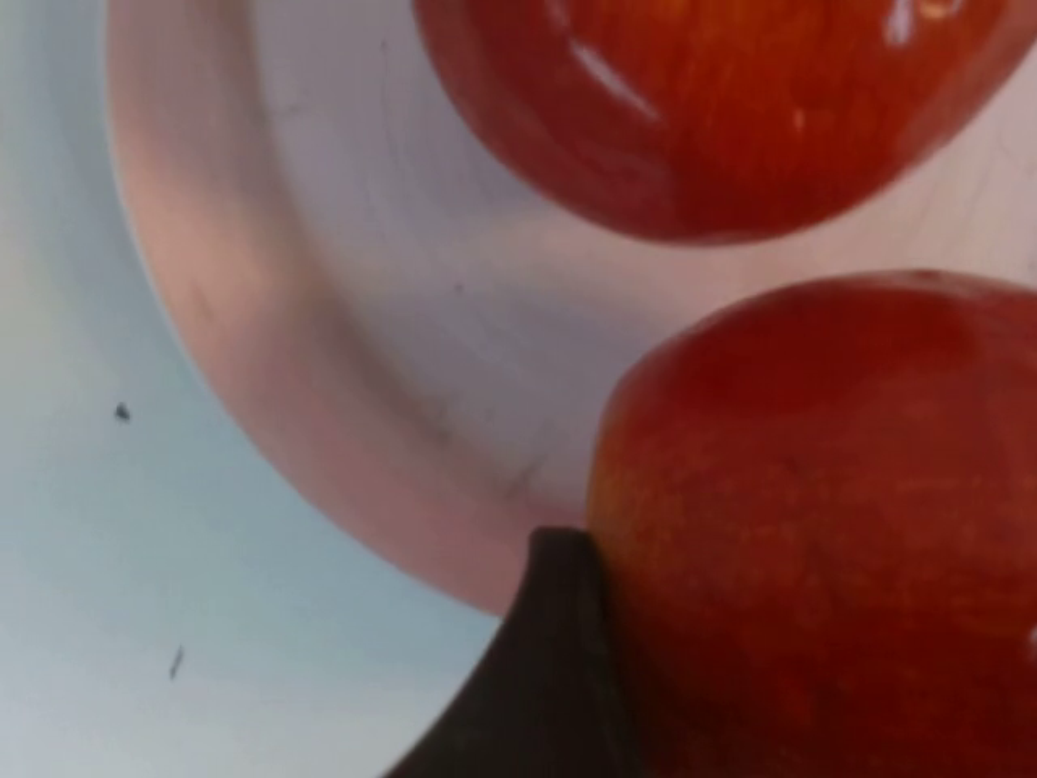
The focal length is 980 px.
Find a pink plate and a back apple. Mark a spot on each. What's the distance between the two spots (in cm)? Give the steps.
Pink plate: pixel (326, 324), depth ≈ 18.2 cm
Back apple: pixel (713, 98), depth ≈ 10.1 cm
Offset in the image plane ≈ 5.7 cm
Depth offset = 18.2 − 10.1 = 8.1 cm
Total distance = √(offset in the image plane² + depth offset²) = √(5.7² + 8.1²) = 9.9 cm
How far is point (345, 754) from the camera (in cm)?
20.4
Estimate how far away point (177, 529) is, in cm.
19.6
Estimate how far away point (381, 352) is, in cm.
18.3
